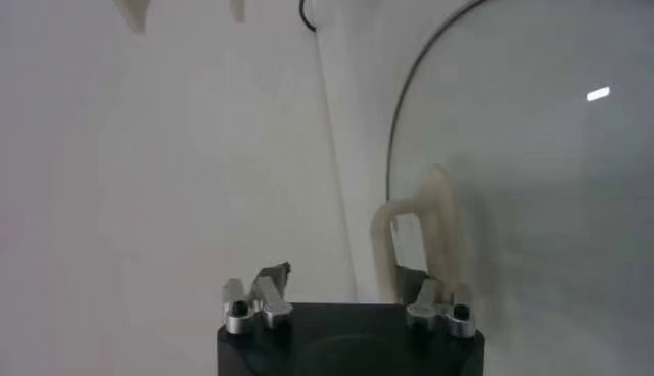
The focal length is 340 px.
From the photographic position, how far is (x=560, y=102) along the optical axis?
0.476ft

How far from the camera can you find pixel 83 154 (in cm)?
48.6

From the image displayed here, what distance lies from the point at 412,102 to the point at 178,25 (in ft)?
1.447

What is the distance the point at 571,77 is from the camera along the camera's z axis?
13.9cm

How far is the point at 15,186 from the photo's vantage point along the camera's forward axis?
46.9cm

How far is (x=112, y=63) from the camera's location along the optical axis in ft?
1.651

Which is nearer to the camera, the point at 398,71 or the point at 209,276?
the point at 398,71

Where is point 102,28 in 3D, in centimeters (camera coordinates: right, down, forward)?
(-34.3, -24.5, 50.5)

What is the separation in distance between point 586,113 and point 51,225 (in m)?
0.607

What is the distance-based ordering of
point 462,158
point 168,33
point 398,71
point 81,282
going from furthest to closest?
point 168,33
point 81,282
point 398,71
point 462,158

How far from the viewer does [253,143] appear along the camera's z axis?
0.526 m

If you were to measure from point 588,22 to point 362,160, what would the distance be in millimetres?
286

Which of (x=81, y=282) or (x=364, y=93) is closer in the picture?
(x=364, y=93)

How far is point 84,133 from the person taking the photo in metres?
0.489

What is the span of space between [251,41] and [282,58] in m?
0.056

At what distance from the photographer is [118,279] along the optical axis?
480mm

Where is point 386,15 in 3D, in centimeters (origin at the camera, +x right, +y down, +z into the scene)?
(4.9, -14.6, 28.1)

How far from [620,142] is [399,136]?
7.08 inches

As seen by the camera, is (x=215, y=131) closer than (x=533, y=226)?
No

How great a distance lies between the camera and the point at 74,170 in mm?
482

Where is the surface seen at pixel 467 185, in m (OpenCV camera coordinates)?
(0.095, -0.003, 0.230)

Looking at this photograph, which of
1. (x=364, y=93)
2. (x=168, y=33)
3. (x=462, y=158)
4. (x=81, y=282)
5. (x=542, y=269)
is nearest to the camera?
(x=542, y=269)

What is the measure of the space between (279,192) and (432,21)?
35.7cm
